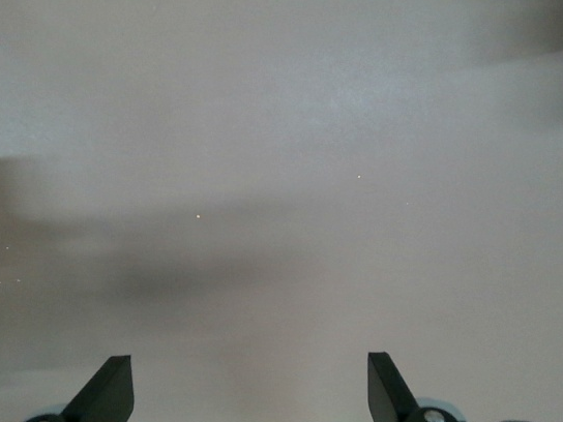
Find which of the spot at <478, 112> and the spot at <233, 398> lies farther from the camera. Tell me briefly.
Probably the spot at <233, 398>.
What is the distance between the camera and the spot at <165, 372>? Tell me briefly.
Roughly 65.6 cm from the viewpoint.
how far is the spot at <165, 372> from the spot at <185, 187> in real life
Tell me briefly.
Roughly 31.3 cm.
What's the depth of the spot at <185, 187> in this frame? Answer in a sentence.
It's 60.0 cm away.
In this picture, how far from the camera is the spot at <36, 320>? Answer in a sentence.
It's roughly 64.7 cm from the lens.
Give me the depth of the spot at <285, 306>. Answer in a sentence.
The camera is 62.9 cm from the spot at <285, 306>.
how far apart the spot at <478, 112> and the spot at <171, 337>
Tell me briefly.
Roughly 57.9 cm in a straight line.
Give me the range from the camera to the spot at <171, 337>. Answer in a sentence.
The depth is 64.4 cm.
